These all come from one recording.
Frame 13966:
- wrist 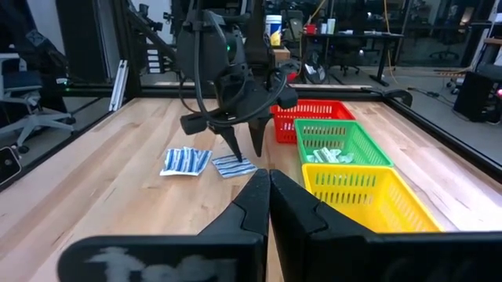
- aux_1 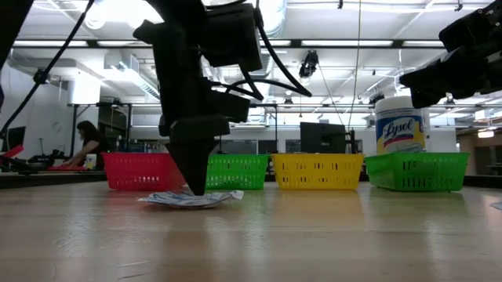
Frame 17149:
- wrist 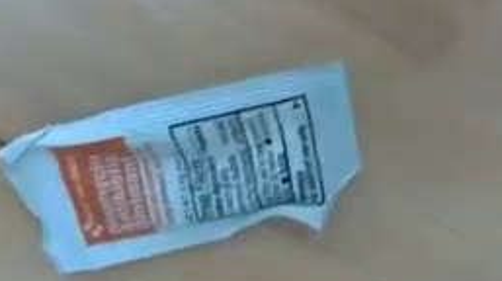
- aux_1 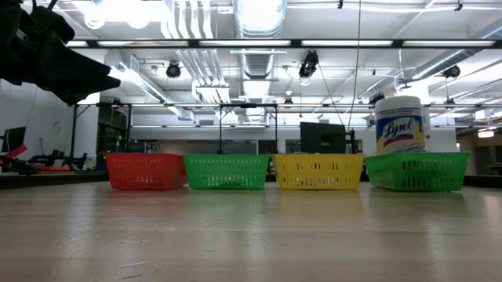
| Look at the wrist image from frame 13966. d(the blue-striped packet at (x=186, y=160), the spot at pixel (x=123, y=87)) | 0.406 meters |
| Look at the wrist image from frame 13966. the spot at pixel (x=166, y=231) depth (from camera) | 0.290 meters |
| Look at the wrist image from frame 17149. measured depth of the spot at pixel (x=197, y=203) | 0.120 meters |
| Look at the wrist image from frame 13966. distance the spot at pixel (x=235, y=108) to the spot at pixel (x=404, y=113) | 0.497 meters |
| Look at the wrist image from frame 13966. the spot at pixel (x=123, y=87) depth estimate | 0.697 meters |
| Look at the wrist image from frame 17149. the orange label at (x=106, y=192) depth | 0.121 meters |
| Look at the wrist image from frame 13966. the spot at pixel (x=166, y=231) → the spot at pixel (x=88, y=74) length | 4.085 meters |
